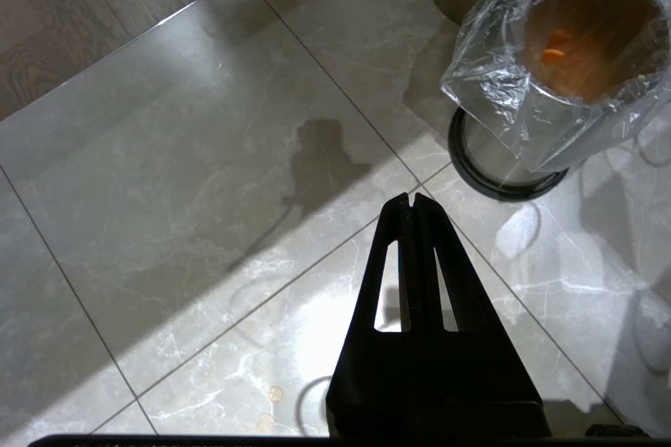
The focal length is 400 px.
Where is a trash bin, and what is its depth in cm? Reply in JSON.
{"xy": [538, 121], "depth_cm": 45.3}
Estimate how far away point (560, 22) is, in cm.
56.9
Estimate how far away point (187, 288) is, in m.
0.702
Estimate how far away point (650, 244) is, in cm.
71.0
